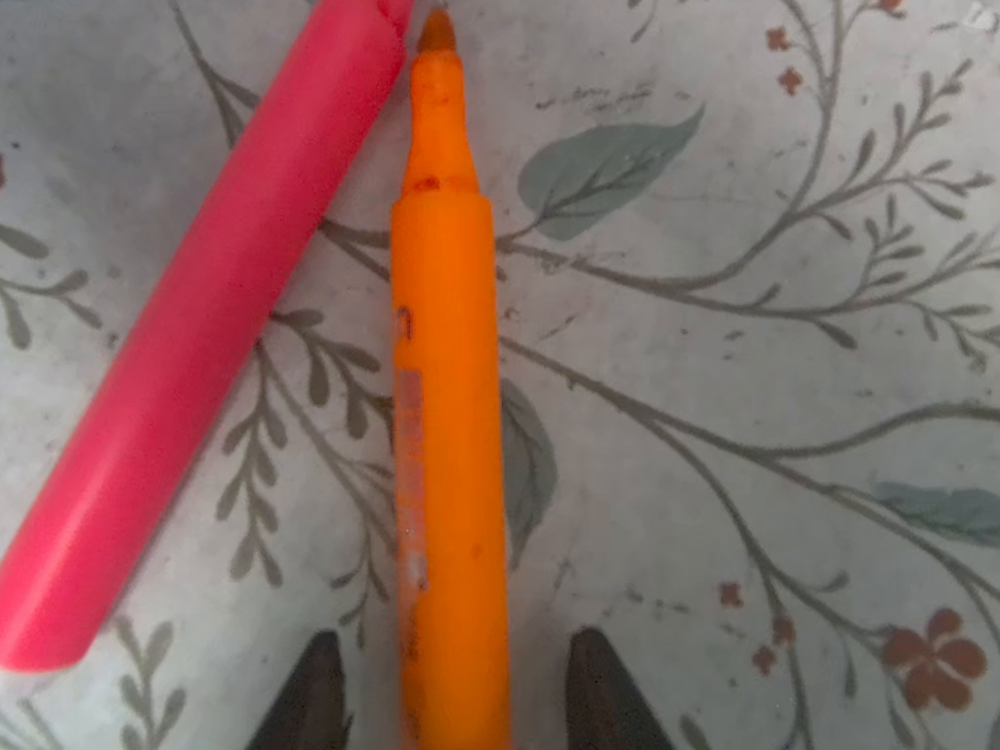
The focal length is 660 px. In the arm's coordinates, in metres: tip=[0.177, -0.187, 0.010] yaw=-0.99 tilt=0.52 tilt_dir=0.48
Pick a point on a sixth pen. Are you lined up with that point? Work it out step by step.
Sixth pen: at (217, 318)
Going straight down, the gripper lands at: (450, 674)
Gap right in the image ≈ -0.031 m
Gap up in the image ≈ 0.047 m
Image right, in the arm's axes = (cos(yaw), sin(yaw)) = (cos(-0.99), sin(-0.99)) = (0.549, -0.836)
Image up, in the arm's axes = (-sin(yaw), cos(yaw)) = (0.836, 0.549)
Move = gap right × image right + gap up × image up = -0.031 × (0.549, -0.836) + 0.047 × (0.836, 0.549) = (0.022, 0.052) m
New position = tip + move = (0.177, -0.187) + (0.022, 0.052) = (0.199, -0.135) m
Distance to move = √(0.022² + 0.052²) = 0.056 m
Lined up (within 0.02 m)? 0.056 ≥ 0.02, so no
